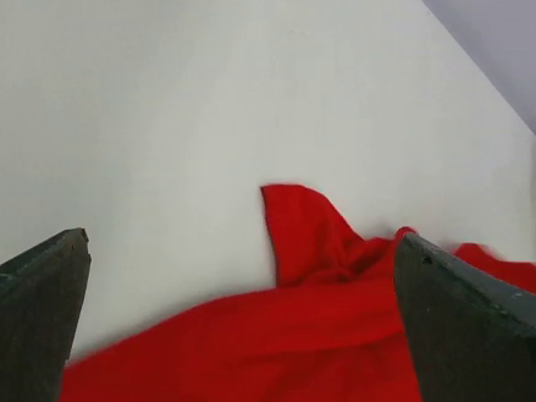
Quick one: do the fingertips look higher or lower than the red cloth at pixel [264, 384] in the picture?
Higher.
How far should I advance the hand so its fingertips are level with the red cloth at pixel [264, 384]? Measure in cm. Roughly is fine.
Approx. 4 cm.
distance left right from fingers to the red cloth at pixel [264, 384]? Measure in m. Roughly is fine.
Right: 0.02 m.
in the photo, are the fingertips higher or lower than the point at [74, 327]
Higher.
